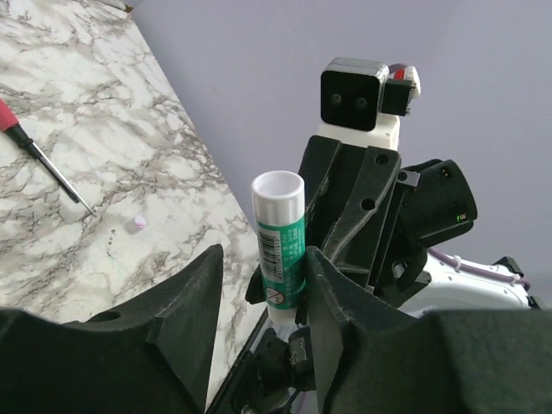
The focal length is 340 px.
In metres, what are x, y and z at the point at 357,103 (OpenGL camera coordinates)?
(0.054, 0.073, -0.230)

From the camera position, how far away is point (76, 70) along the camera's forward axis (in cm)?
52.8

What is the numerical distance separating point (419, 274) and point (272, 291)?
0.247 metres

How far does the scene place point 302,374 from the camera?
0.509 m

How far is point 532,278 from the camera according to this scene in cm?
70.8

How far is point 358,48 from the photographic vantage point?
68.3 centimetres

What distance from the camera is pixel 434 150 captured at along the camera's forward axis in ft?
2.278

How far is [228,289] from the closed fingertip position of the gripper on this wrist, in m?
0.498

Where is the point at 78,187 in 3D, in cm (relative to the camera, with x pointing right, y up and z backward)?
(-26.1, 3.1, -43.6)

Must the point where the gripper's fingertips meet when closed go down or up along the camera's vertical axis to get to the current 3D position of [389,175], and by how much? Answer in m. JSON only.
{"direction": "up", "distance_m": 0.040}

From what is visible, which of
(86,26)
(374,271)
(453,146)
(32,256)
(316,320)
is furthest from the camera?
(453,146)

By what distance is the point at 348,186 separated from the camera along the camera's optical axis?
217 millimetres

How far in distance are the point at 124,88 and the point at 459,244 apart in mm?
745

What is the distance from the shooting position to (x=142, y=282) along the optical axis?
461 mm

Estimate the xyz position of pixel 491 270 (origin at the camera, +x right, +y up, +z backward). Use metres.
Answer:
(0.261, -0.073, -0.411)

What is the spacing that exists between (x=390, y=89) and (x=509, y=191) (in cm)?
60.6

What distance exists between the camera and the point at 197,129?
0.799 metres

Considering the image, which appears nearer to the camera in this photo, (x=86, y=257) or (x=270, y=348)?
(x=86, y=257)

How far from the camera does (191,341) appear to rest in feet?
0.306

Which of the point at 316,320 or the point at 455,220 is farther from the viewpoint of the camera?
the point at 455,220

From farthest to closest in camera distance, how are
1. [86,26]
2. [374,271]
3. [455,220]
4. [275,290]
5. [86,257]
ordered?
[86,26] → [86,257] → [455,220] → [374,271] → [275,290]

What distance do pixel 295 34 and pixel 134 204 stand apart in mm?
484

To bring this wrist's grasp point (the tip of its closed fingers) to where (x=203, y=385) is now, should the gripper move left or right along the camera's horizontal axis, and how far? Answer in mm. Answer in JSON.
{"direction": "left", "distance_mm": 18}

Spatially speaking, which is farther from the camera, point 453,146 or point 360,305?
point 453,146

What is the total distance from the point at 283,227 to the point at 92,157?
0.453 meters

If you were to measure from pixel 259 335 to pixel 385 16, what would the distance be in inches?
26.14

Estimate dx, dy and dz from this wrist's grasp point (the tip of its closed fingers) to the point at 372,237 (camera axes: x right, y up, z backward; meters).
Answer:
(0.064, 0.003, -0.058)
